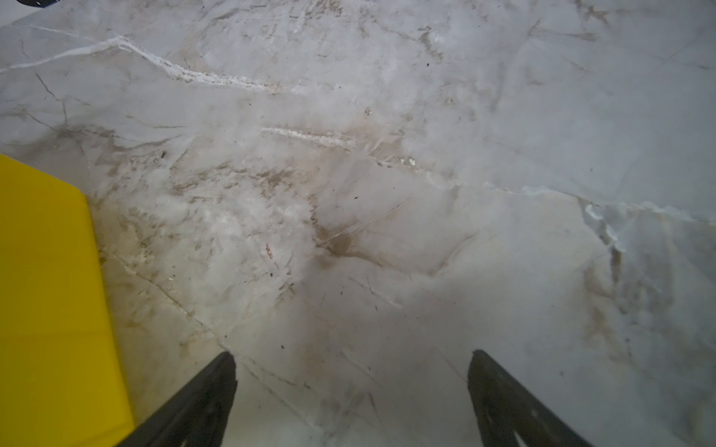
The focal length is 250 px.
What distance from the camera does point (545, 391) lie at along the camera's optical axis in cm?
10.7

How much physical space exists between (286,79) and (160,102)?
0.349ft

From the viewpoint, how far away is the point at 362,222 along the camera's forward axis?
0.473ft

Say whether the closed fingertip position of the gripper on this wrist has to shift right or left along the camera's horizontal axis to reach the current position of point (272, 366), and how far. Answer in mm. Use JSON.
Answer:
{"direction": "left", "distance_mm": 39}

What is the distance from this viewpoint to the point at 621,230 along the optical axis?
12.3 cm

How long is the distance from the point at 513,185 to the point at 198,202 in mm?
192

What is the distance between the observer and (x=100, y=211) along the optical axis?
0.573 feet

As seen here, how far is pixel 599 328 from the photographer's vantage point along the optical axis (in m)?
0.112

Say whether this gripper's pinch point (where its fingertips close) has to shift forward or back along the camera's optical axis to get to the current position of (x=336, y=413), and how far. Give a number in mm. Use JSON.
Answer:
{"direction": "forward", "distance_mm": 21}

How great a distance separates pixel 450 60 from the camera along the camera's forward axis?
0.173 metres

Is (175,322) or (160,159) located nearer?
(175,322)

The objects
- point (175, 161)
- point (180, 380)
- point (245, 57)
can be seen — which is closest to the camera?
point (180, 380)

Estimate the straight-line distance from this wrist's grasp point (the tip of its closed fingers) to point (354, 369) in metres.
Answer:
0.031

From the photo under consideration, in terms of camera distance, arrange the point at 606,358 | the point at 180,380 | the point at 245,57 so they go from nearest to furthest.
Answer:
the point at 606,358 < the point at 180,380 < the point at 245,57

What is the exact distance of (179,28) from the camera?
9.14 inches

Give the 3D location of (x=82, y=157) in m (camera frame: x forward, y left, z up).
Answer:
(0.195, 0.210, 0.045)

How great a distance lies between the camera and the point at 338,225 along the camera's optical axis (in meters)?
0.146

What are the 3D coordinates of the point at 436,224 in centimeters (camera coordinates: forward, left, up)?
(13.7, -4.6, -0.3)

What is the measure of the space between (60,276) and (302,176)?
0.443ft

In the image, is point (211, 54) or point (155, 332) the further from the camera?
point (211, 54)

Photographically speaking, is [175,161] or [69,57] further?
[69,57]

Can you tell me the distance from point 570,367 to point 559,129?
11.7 cm

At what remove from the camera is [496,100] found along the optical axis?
0.157m

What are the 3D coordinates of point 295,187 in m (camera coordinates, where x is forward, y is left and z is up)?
(0.158, 0.035, 0.019)

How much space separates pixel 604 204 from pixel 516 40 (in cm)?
11.6

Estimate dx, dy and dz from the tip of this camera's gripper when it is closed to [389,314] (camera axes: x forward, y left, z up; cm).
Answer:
(3.2, -2.0, 0.6)

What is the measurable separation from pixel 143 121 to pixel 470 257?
25.3 cm
